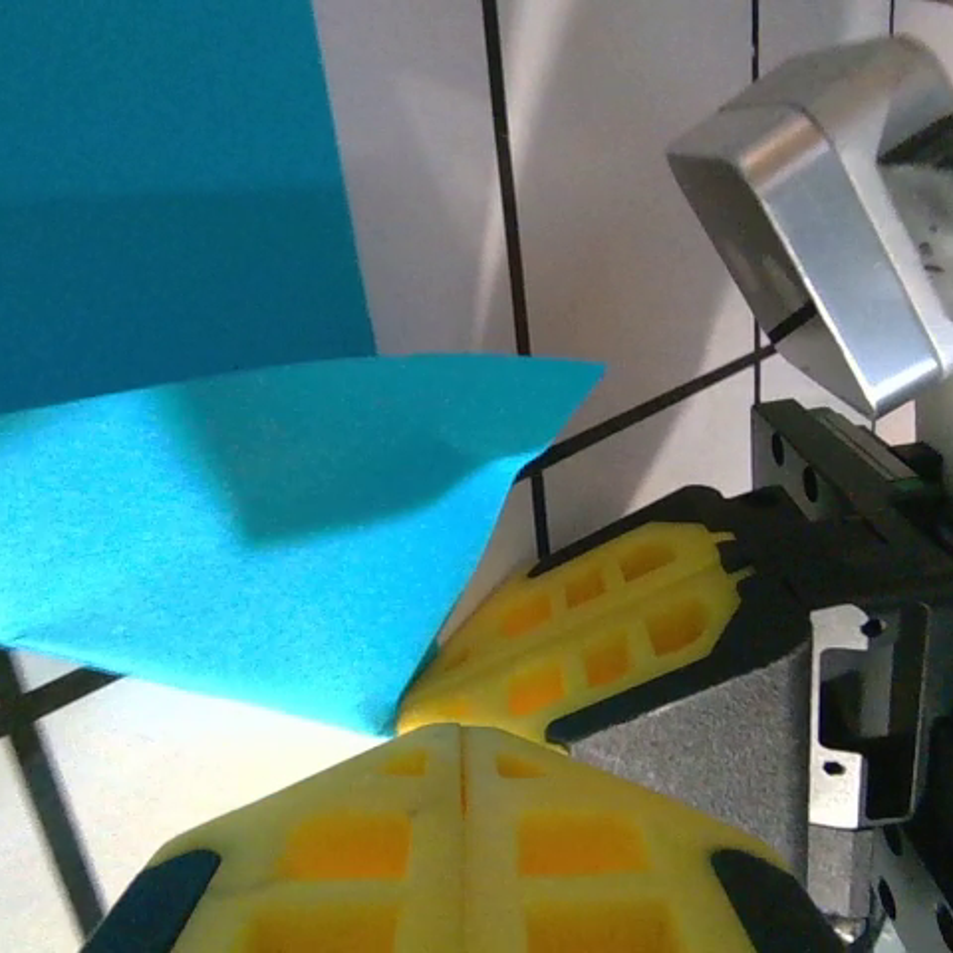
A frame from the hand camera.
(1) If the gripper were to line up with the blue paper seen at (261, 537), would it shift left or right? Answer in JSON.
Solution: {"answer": "left"}
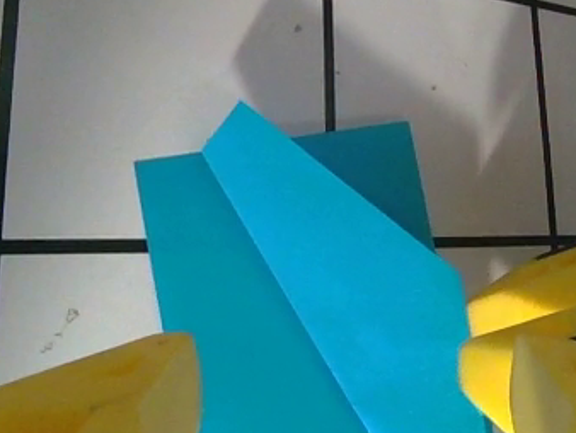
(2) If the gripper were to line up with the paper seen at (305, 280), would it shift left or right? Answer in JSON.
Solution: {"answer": "left"}
